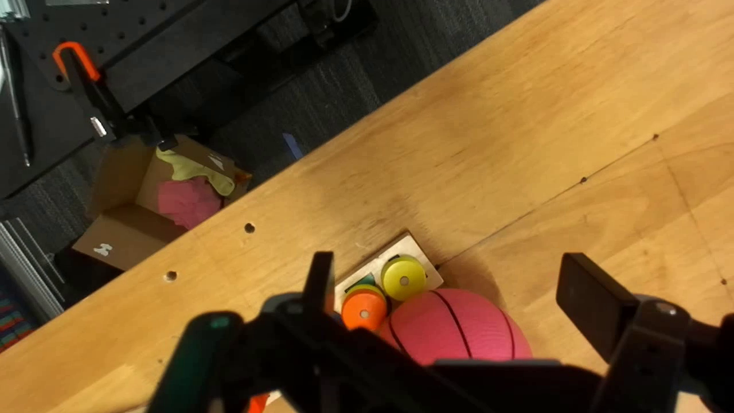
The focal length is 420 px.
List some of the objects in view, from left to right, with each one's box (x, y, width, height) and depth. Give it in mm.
1. black pen: [0, 25, 33, 142], 420 mm
2. orange clamp: [53, 41, 48, 41], 414 mm
3. cardboard box: [73, 135, 178, 136], 1049 mm
4. yellow cloth: [156, 147, 79, 49], 1176 mm
5. pink cloth: [158, 177, 64, 52], 1193 mm
6. pink basketball: [380, 289, 152, 76], 290 mm

